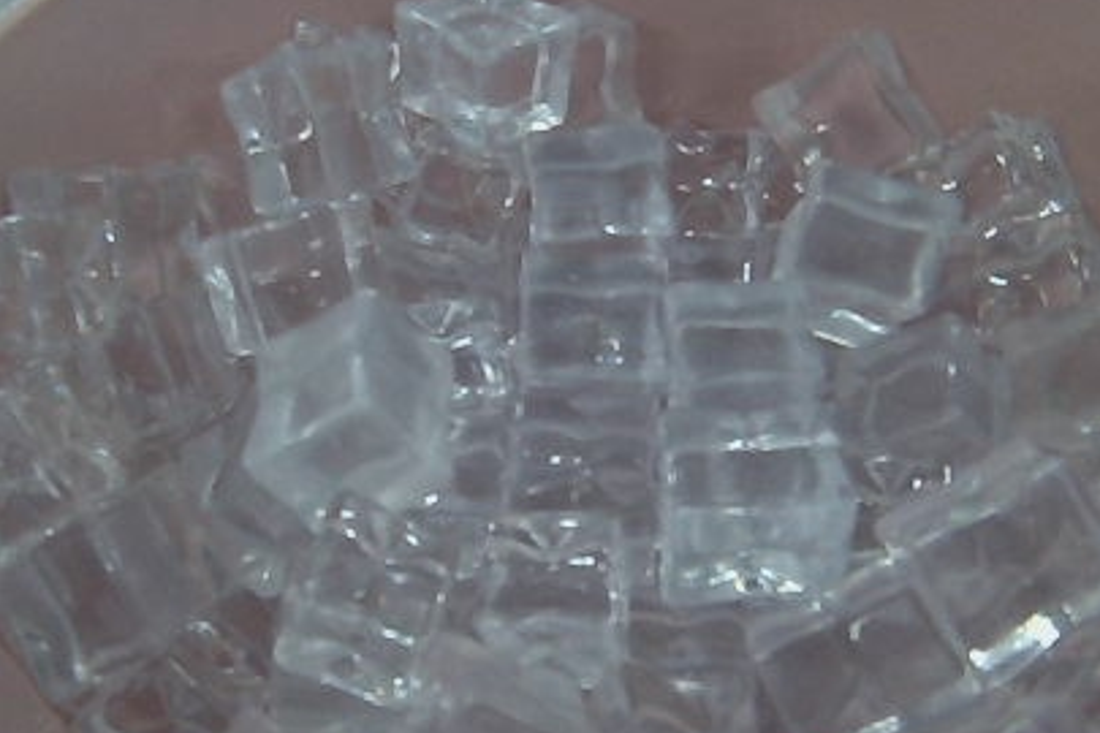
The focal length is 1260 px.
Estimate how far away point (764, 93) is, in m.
0.23
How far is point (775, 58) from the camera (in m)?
0.24
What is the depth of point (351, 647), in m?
0.16
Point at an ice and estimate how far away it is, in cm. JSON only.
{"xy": [354, 386], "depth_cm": 16.8}
